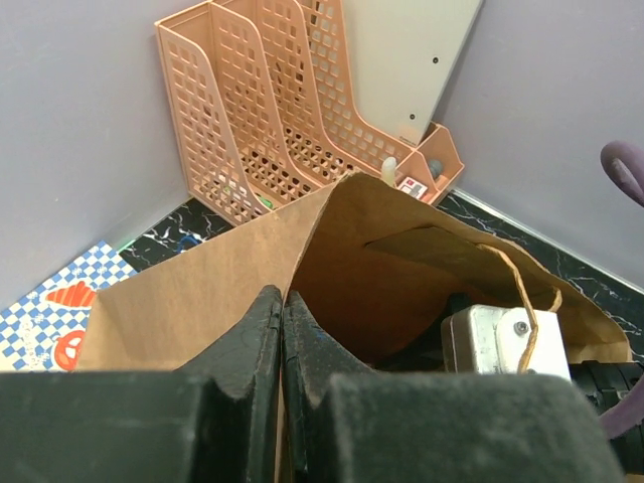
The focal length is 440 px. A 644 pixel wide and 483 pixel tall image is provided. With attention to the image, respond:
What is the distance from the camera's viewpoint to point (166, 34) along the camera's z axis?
48.5cm

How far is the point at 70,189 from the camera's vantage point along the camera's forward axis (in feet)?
1.676

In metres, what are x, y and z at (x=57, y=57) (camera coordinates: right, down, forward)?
(-0.268, -0.187, 0.420)

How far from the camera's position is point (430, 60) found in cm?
63.1

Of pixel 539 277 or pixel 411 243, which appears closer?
pixel 411 243

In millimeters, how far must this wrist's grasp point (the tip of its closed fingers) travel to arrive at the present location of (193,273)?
53

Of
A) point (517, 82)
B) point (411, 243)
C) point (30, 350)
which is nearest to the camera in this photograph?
point (411, 243)

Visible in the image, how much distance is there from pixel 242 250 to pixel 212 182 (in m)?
0.490

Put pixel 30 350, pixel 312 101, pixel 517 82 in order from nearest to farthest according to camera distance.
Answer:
pixel 30 350, pixel 517 82, pixel 312 101

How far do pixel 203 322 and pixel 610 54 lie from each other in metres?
0.601

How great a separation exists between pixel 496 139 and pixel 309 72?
0.308m

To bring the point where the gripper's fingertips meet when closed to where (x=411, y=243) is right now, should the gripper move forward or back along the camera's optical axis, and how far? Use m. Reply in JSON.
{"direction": "forward", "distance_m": 0.064}

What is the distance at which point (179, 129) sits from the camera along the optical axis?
1.956ft

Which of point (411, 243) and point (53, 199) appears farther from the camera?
point (53, 199)

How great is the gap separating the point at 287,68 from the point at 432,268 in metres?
0.539

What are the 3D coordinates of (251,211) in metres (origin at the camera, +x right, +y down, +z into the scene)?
(-0.102, -0.042, 0.614)

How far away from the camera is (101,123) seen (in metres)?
0.500

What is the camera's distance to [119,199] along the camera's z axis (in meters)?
0.582

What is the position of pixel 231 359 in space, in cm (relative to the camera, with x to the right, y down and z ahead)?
(-1.8, 2.3, 8.3)

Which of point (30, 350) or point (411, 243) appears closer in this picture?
point (411, 243)

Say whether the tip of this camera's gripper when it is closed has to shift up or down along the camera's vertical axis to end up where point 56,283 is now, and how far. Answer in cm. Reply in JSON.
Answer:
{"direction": "down", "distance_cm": 3.5}

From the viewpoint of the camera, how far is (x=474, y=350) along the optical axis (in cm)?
18.6

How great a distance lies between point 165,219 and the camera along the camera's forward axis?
65.5cm

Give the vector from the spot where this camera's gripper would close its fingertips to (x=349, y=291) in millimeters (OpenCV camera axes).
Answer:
(29, 9, 101)

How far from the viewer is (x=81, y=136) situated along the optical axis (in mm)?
486

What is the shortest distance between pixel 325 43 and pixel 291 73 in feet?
0.224

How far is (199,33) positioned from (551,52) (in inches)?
17.83
